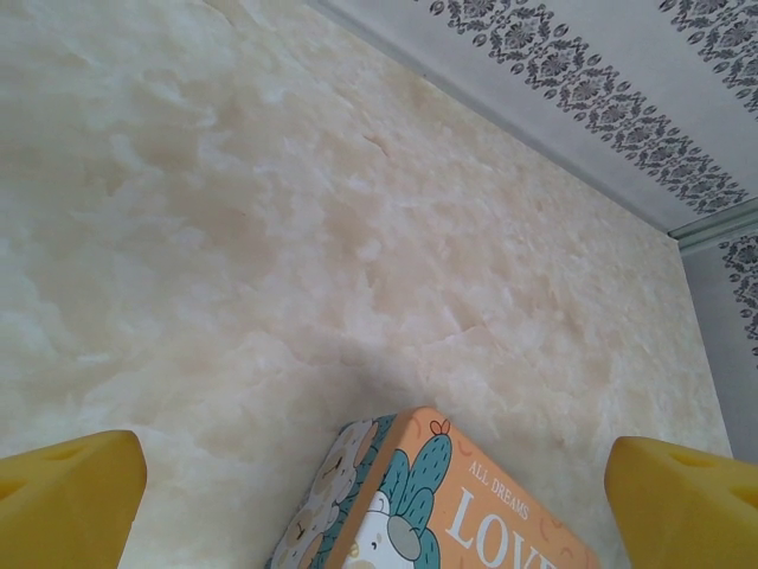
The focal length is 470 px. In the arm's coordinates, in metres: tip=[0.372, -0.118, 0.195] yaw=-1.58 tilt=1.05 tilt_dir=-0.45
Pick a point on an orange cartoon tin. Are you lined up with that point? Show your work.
Orange cartoon tin: at (406, 494)
Going straight down, the gripper lands at: (151, 485)
Error right in the image ≈ 0.098 m
Error up in the image ≈ -0.003 m
Image right, in the arm's axes = (cos(yaw), sin(yaw)) = (cos(-1.58), sin(-1.58)) = (-0.009, -1.000)
Image up, in the arm's axes = (-sin(yaw), cos(yaw)) = (1.000, -0.009)
Move = error right × image right + error up × image up = 0.098 × (-0.009, -1.000) + (-0.003) × (1.000, -0.009) = (-0.004, -0.098) m
Goal = tip + move = (0.372, -0.118) + (-0.004, -0.098) = (0.368, -0.216) m
Distance to move = √((-0.004)² + (-0.098)²) = 0.098 m
Lined up (within 0.02 m)? 0.098 ≥ 0.02, so no
